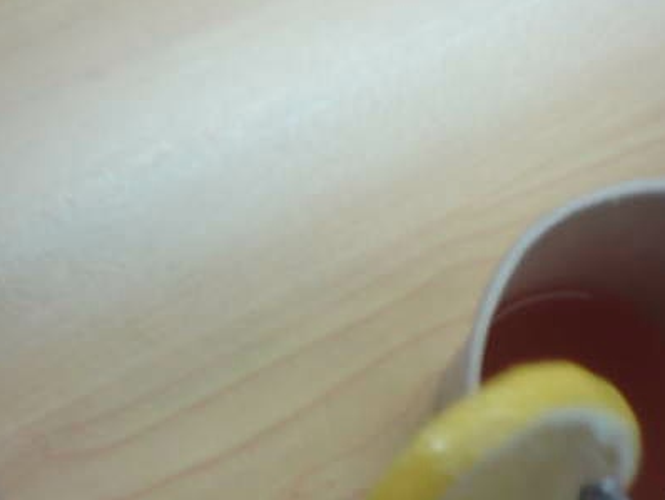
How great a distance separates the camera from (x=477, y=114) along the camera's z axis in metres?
0.229

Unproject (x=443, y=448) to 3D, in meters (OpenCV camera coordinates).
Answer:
(0.014, 0.025, 0.096)

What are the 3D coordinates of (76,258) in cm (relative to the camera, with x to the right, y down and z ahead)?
(-7.2, 0.2, 21.5)

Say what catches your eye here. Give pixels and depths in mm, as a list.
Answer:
- lemon slice [498,484]: 99 mm

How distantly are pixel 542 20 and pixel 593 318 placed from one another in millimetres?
102

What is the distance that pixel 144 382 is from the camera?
0.682 feet

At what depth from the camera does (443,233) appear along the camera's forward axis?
0.221 metres

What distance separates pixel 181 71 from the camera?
9.01 inches

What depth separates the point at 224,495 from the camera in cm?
20.2

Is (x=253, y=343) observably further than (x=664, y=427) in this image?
Yes

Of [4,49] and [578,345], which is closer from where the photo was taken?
[578,345]

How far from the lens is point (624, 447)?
0.107 metres

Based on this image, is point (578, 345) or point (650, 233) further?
point (578, 345)

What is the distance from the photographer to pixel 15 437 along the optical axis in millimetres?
204

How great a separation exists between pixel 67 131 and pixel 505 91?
13.2 centimetres

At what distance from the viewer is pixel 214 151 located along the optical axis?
0.733ft

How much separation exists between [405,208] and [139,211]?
77 millimetres

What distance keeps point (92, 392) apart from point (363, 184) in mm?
94
